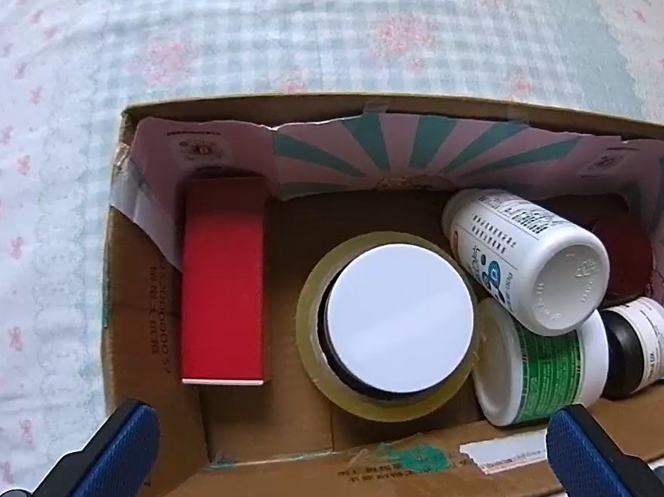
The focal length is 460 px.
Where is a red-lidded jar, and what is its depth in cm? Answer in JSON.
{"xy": [625, 252], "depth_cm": 23.6}
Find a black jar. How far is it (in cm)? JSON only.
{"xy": [644, 341], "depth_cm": 21.7}
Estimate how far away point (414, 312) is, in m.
0.20
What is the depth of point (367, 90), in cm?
28.1
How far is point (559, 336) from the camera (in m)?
0.20
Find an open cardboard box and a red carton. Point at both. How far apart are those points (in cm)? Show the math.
Open cardboard box: pixel (355, 491), depth ≈ 17.2 cm
Red carton: pixel (222, 282), depth ≈ 21.1 cm
Difference in the image plane ≈ 10.5 cm
Depth difference = 21.1 - 17.2 = 3.9 cm
Distance = sqrt(difference in the image plane^2 + depth difference^2) = sqrt(10.5^2 + 3.9^2) = 11.2 cm
